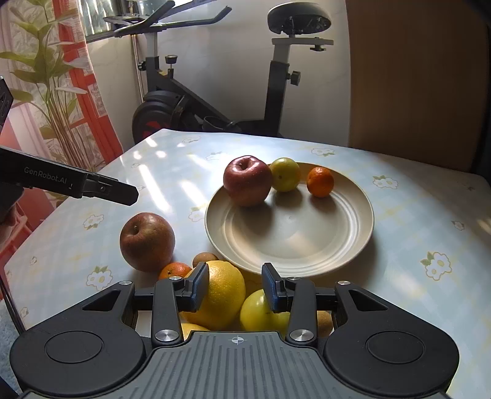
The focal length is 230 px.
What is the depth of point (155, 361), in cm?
4.6
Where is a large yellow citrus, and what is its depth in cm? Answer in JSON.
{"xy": [222, 294], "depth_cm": 16.9}
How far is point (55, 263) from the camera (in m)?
0.284
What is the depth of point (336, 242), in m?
0.234
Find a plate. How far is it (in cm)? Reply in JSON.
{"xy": [337, 239], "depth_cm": 23.8}
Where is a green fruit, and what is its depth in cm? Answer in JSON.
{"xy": [285, 174], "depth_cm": 29.4}
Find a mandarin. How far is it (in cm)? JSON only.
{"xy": [319, 181], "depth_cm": 27.9}
